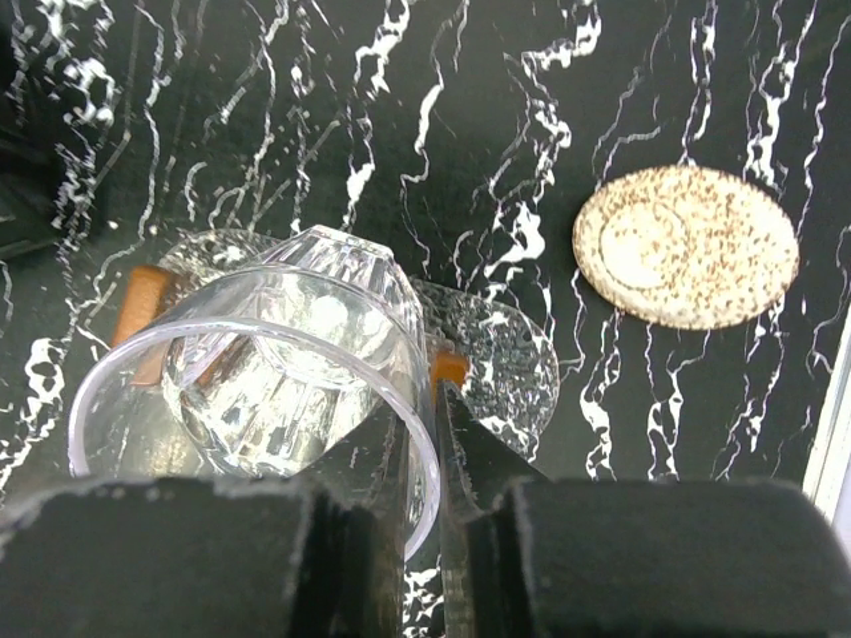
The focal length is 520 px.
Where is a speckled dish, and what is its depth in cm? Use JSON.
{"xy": [686, 246], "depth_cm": 37.8}
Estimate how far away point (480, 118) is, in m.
0.368
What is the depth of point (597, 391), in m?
0.385
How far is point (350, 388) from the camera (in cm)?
16.6
